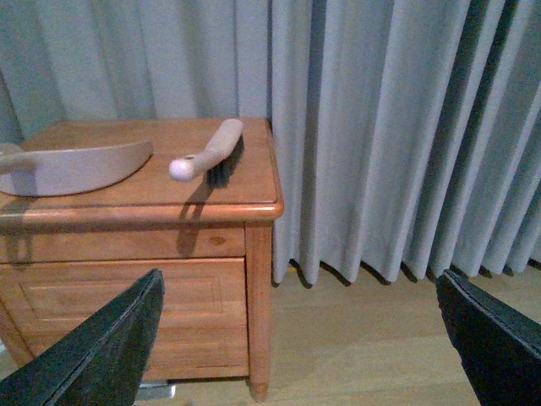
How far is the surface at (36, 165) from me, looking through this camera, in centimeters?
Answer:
43.9 centimetres.
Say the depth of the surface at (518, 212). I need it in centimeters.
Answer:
About 101.2 centimetres.
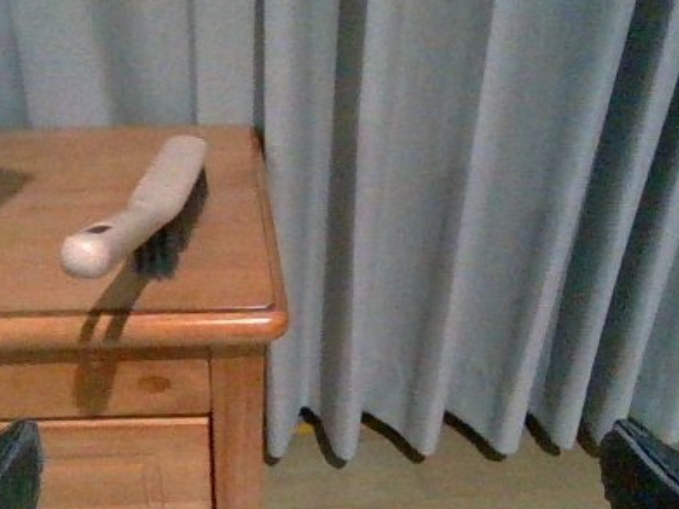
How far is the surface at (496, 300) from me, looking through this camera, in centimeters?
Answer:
100.4 centimetres.
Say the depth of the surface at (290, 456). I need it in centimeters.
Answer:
About 108.6 centimetres.
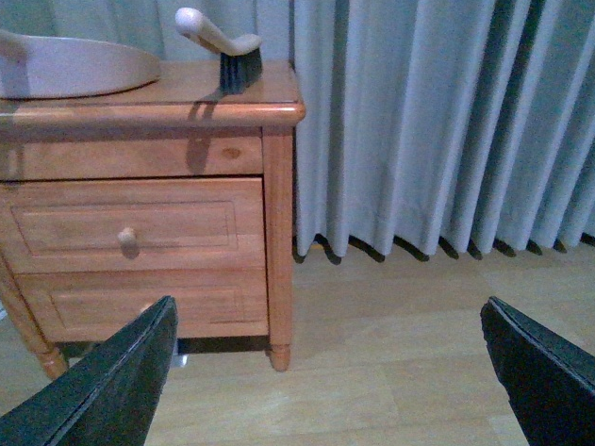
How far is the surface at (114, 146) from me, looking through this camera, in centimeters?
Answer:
45.8 centimetres.
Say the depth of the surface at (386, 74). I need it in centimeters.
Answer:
About 80.4 centimetres.
